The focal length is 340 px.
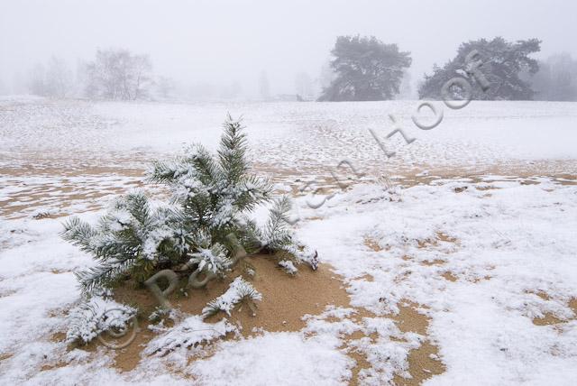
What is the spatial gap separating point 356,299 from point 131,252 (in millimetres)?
1644

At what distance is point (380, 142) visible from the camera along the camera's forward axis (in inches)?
540

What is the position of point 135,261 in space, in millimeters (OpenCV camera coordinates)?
(-973, 439, 2152)

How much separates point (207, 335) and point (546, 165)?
1096cm

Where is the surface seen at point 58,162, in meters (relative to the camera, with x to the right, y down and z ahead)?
(-7.30, -0.96, 10.71)

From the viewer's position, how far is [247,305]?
7.57 ft

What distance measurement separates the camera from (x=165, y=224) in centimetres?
228

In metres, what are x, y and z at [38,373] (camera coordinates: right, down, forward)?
(-1.35, 0.98, 1.83)

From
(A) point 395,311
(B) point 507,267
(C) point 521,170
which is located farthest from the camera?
(C) point 521,170

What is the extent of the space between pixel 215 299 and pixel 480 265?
7.71 feet

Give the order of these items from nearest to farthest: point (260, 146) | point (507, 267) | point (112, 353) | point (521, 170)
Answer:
1. point (112, 353)
2. point (507, 267)
3. point (521, 170)
4. point (260, 146)

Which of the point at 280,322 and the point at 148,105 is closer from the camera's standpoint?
the point at 280,322

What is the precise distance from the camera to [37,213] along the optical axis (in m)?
4.84

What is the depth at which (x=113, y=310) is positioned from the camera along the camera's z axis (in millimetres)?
2121

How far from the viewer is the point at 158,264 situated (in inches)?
96.2

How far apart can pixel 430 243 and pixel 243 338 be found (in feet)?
7.71

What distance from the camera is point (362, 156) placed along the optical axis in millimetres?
12086

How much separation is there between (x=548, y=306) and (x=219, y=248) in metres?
2.33

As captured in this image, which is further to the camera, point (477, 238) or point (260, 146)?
point (260, 146)

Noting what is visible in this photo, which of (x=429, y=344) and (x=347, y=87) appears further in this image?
(x=347, y=87)

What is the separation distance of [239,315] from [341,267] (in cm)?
120

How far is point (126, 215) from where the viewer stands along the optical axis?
1.97 metres

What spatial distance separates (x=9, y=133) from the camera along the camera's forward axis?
53.0 ft
